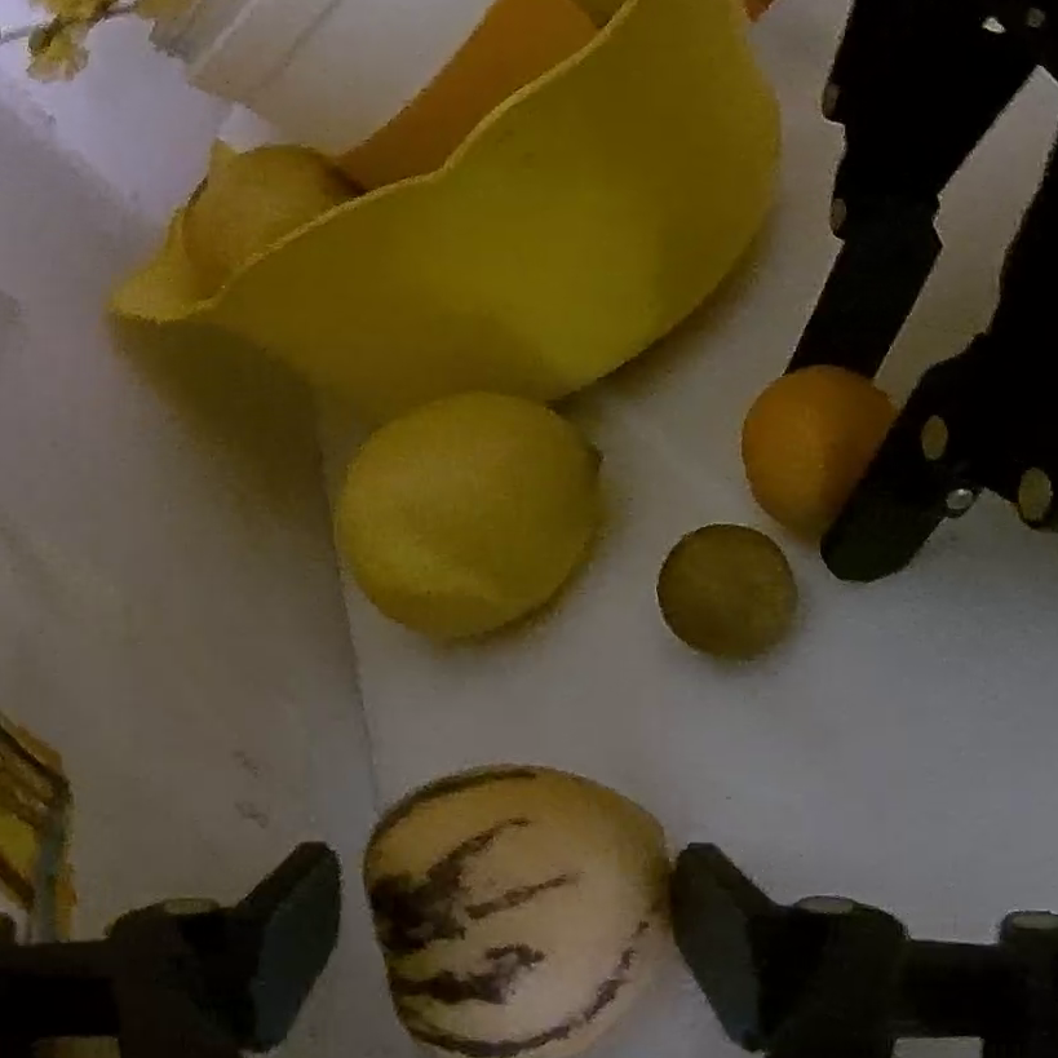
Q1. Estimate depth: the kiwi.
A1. 17.8cm

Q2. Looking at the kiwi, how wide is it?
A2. 2.8cm

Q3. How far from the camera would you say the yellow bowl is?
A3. 19.8cm

